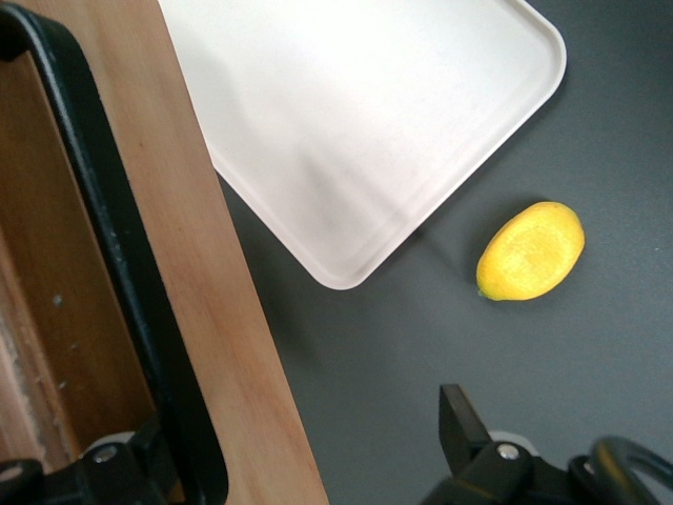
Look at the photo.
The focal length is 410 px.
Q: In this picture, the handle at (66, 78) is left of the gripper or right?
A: Left.
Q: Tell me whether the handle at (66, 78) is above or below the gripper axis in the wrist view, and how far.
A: Up: 0.105 meters.
